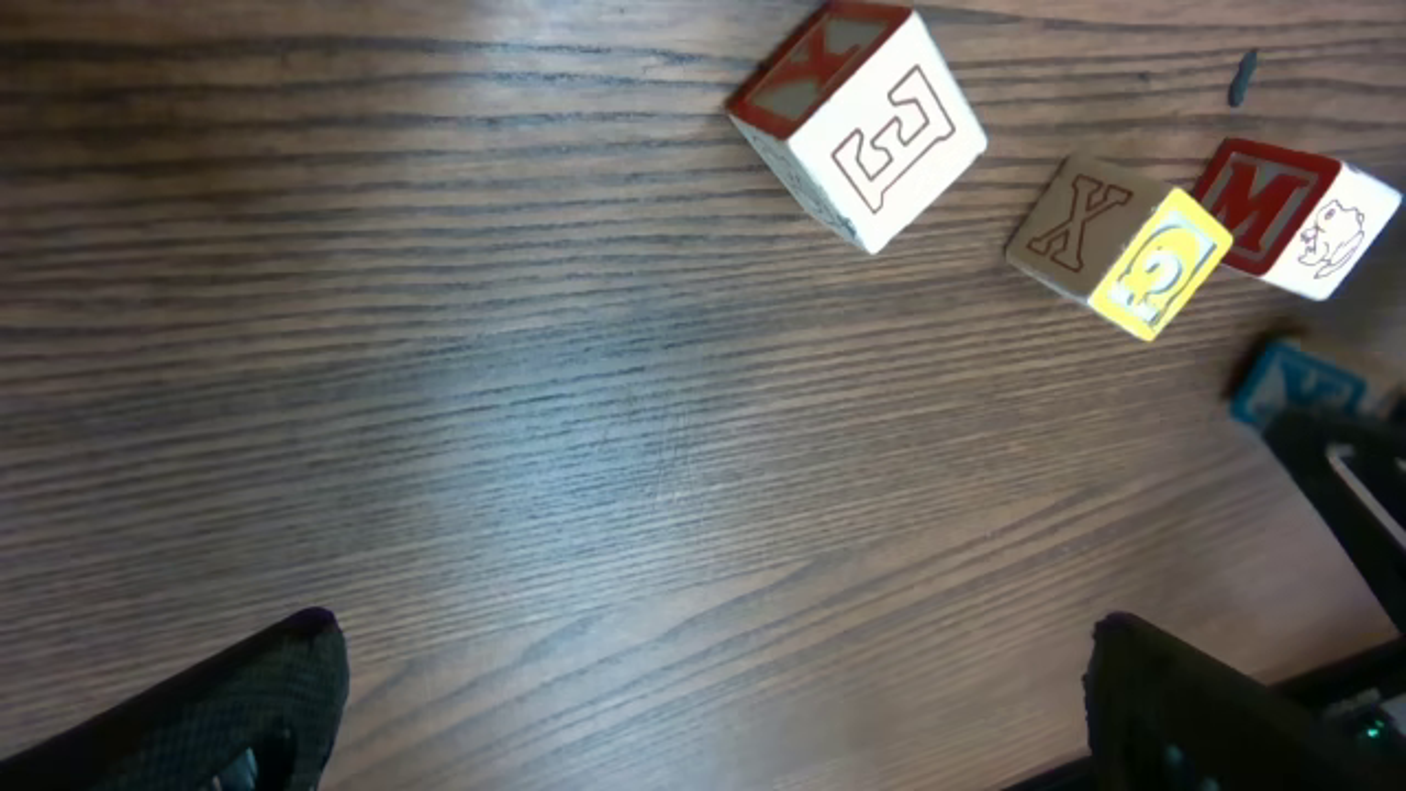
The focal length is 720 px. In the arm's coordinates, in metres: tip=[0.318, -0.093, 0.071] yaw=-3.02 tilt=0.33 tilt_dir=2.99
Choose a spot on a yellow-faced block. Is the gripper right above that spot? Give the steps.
Yellow-faced block: at (1121, 242)
Going straight down, the gripper lands at: (588, 368)
Gap right in the picture: about 0.114 m
Gap up in the picture: about 0.027 m
Picture right, in the arm's axes = (cos(yaw), sin(yaw)) = (cos(-3.02), sin(-3.02)) = (-0.993, -0.121)
Picture up, in the arm's axes = (-sin(yaw), cos(yaw)) = (0.121, -0.993)
Move = gap right * picture right + gap up * picture up = 0.114 * (-0.993, -0.121) + 0.027 * (0.121, -0.993) = (-0.110, -0.041) m
Goal = tip + move = (0.318, -0.093) + (-0.110, -0.041) = (0.208, -0.134) m
Length of the move = sqrt((-0.110)^2 + (-0.041)^2) = 0.117 m
Lined up (within 0.02 m)? 0.117 >= 0.02, so no
